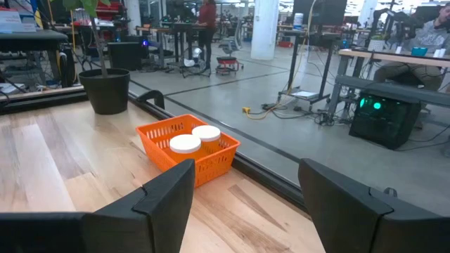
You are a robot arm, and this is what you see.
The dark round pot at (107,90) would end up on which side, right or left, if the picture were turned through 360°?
Left

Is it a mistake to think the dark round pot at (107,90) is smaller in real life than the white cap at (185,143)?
Yes

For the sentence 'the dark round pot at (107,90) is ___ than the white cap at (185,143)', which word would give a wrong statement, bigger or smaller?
Smaller

